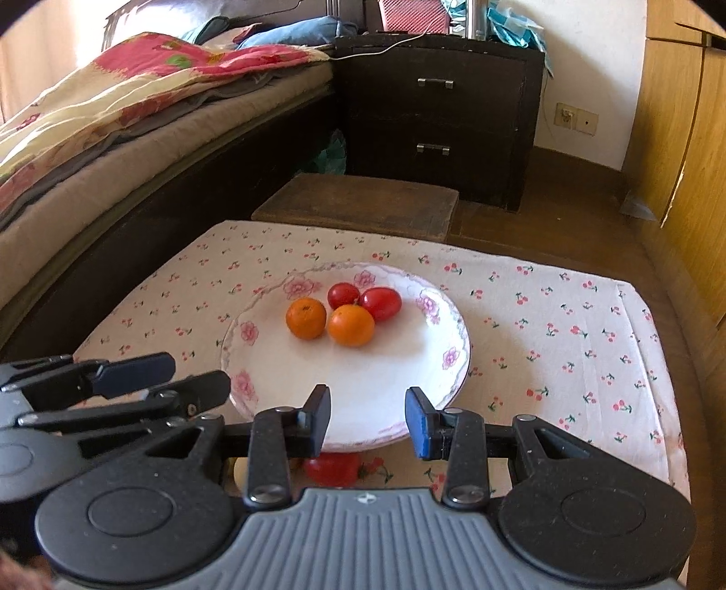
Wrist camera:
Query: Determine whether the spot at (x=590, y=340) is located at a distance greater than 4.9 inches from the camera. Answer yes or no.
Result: yes
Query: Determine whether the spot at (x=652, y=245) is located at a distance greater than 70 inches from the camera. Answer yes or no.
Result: no
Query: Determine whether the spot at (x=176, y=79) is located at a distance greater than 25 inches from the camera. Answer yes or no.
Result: no
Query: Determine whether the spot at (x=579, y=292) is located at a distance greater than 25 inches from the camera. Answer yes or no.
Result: no
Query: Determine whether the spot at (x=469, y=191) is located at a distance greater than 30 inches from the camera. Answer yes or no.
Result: yes
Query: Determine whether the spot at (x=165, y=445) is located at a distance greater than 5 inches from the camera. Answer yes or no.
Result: no
